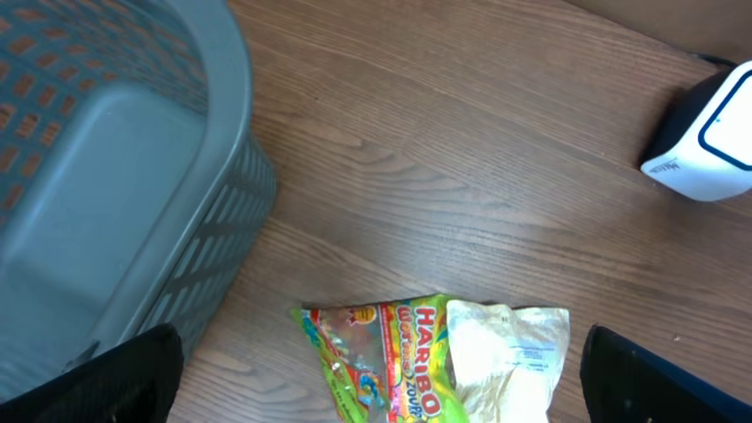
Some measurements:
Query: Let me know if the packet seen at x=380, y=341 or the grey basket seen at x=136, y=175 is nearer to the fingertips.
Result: packet
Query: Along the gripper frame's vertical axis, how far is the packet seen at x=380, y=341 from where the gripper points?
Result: down 0.216 m
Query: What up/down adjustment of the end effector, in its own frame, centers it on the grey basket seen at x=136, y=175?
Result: down 0.080 m
